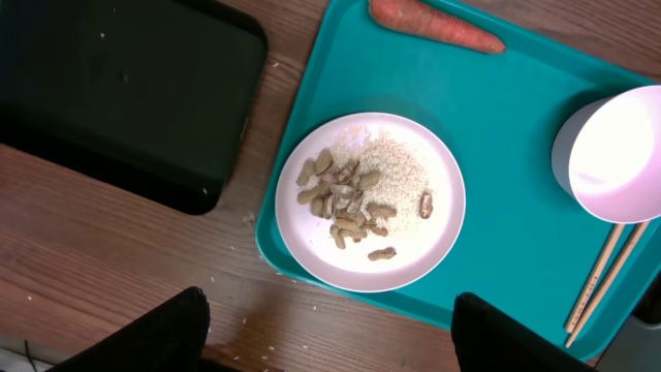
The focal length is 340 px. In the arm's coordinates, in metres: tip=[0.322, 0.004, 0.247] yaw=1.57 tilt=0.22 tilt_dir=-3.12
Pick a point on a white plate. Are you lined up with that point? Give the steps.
White plate: at (338, 267)
Where the gripper would land: (332, 162)
Gap right in the picture: about 0.007 m
Gap up in the picture: about -0.116 m
Picture right, in the arm's axes = (cos(yaw), sin(yaw)) = (cos(1.57), sin(1.57)) = (0.001, 1.000)
Picture up, in the arm's axes = (-sin(yaw), cos(yaw)) = (-1.000, 0.001)
Move = gap right * picture right + gap up * picture up = 0.007 * (0.001, 1.000) + (-0.116) * (-1.000, 0.001) = (0.116, 0.007) m
Target = tip + move = (0.322, 0.004) + (0.116, 0.007) = (0.438, 0.011) m
Distance to move = sqrt(0.116^2 + 0.007^2) = 0.116 m
Lined up (within 0.02 m)? 0.116 >= 0.02, so no
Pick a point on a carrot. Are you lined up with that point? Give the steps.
Carrot: at (405, 16)
Where the gripper would land: (332, 162)
Gap right in the picture: about 0.060 m
Gap up in the picture: about 0.128 m
Picture right, in the arm's axes = (cos(yaw), sin(yaw)) = (cos(1.57), sin(1.57)) = (0.001, 1.000)
Picture up, in the arm's axes = (-sin(yaw), cos(yaw)) = (-1.000, 0.001)
Move = gap right * picture right + gap up * picture up = 0.060 * (0.001, 1.000) + 0.128 * (-1.000, 0.001) = (-0.128, 0.060) m
Target = tip + move = (0.322, 0.004) + (-0.128, 0.060) = (0.194, 0.064) m
Distance to move = sqrt((-0.128)^2 + 0.060^2) = 0.141 m
Lined up (within 0.02 m)? 0.141 >= 0.02, so no
